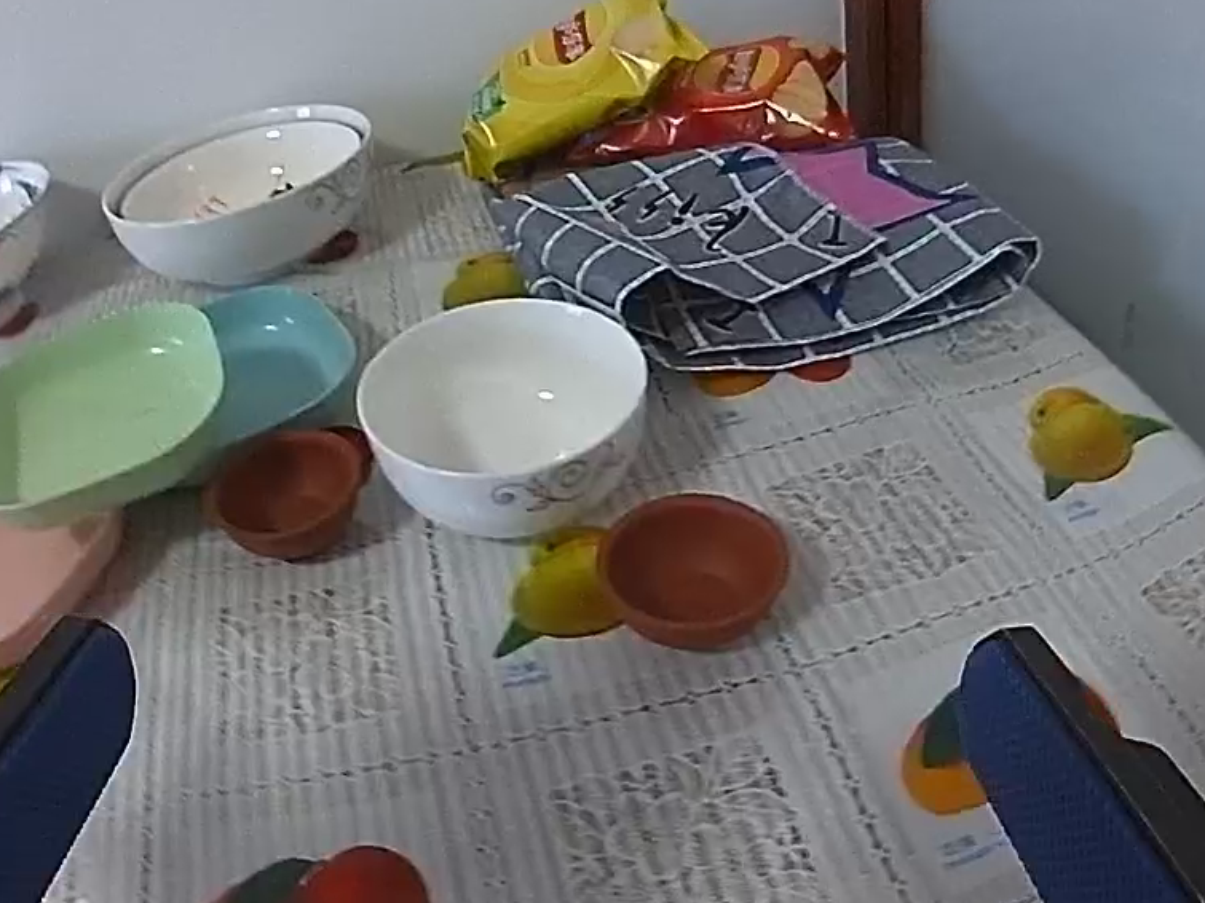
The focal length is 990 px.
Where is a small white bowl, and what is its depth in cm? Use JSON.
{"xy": [505, 410], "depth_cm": 45.4}
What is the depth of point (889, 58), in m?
0.790
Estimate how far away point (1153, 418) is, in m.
0.410
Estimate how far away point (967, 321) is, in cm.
49.5
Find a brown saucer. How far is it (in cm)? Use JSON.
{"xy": [690, 570], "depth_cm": 37.2}
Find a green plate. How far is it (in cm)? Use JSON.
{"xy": [96, 418], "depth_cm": 46.8}
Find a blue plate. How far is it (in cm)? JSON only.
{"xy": [283, 347], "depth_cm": 55.2}
